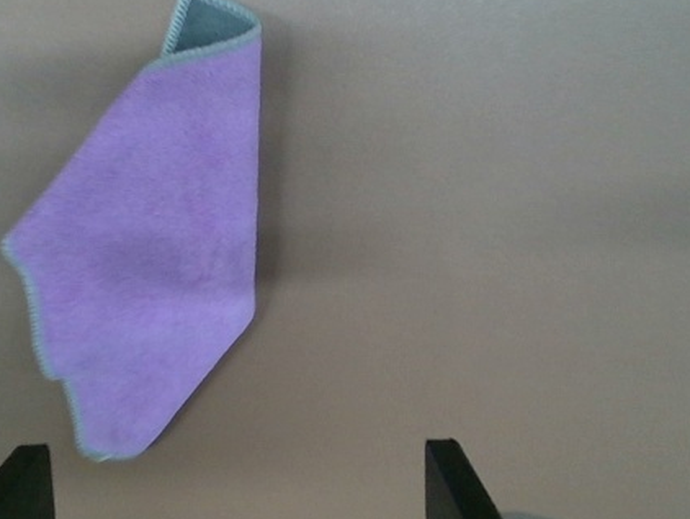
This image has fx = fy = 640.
**Judging from the image, how far is the spot at pixel [110, 216] from the spot at pixel [488, 12]?
[A] 12.8 in
[B] 18.2 in
[C] 9.0 in
[D] 26.0 in**
[C] 9.0 in

**Judging from the image, how far is the spot at pixel [141, 334] from the spot at pixel [383, 347]?
[A] 5.6 in
[B] 9.2 in
[C] 15.0 in**
[A] 5.6 in

**Judging from the image, how far is the spot at pixel [95, 154] from the spot at pixel [600, 103]?
[A] 22.1 in
[B] 10.5 in**
[B] 10.5 in

**What's the camera depth reading for the spot at pixel [600, 103]?
[A] 13.0 in
[B] 6.5 in**
[A] 13.0 in

**Can you tell how far the spot at pixel [488, 12] is from the camera?
[A] 18.0 in
[B] 8.4 in
[C] 26.3 in
[D] 12.3 in**
[D] 12.3 in

**the depth at the spot at pixel [95, 154]?
[A] 7.8 in
[B] 13.1 in**
[B] 13.1 in

**Give me the range from the camera to the spot at pixel [383, 347].
[A] 15.0 in
[B] 24.7 in**
[A] 15.0 in

**What's the depth of the spot at pixel [141, 334] in this frame?
[A] 20.7 in
[B] 29.6 in
[C] 42.4 in
[D] 14.5 in**
[D] 14.5 in

